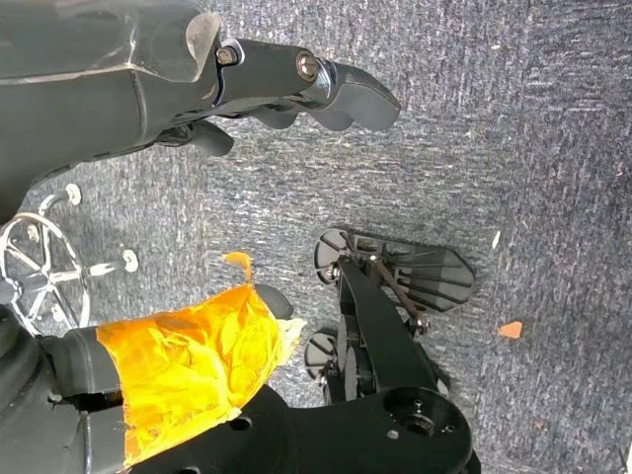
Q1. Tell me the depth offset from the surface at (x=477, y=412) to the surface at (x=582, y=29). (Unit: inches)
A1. About -6.0 inches.

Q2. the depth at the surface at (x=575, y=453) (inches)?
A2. About 25.0 inches.

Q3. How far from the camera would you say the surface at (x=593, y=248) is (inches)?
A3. About 22.4 inches.

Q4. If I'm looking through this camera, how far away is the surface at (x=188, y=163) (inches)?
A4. About 31.2 inches.

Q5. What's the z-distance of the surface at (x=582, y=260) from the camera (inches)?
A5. About 22.7 inches.

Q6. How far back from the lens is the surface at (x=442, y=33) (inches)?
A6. About 22.8 inches.

